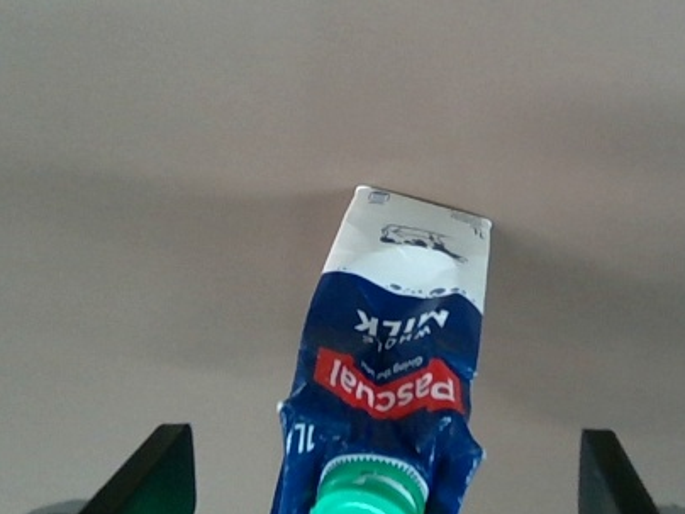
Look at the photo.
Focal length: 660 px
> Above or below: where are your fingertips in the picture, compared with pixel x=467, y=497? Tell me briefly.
The fingertips appear above pixel x=467, y=497 in the picture.
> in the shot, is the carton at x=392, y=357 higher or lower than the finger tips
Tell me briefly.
The carton at x=392, y=357 is higher in the shot.
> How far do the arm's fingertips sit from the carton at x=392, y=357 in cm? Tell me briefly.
About 5.8 centimetres.
